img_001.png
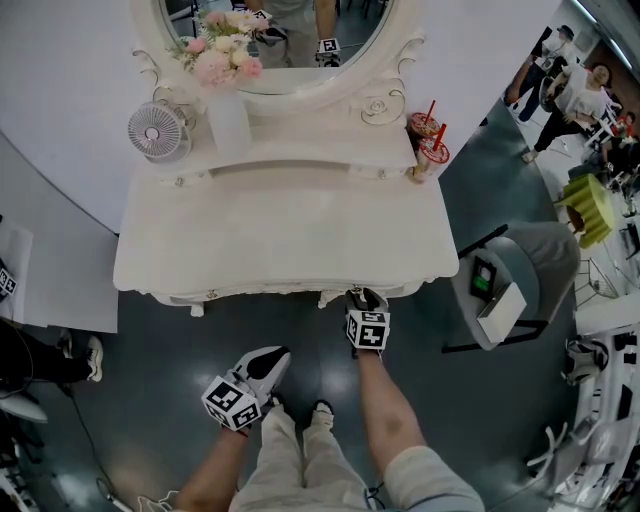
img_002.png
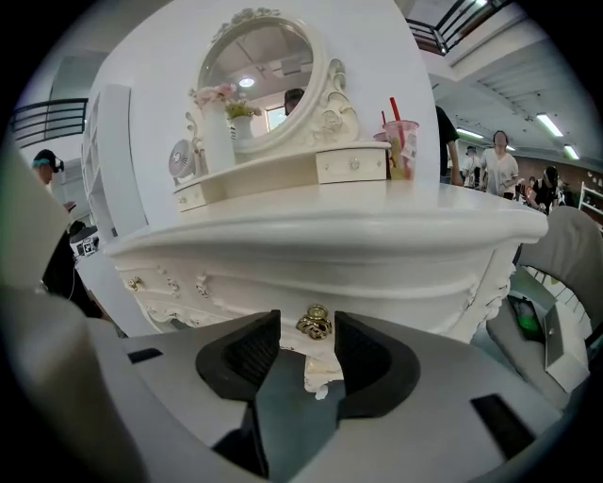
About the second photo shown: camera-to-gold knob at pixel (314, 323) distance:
11.2 centimeters
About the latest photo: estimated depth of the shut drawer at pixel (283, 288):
12.6 centimeters
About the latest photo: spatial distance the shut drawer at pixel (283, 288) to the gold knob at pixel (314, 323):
4.1 centimeters
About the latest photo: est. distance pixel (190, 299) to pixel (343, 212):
27.6 centimeters
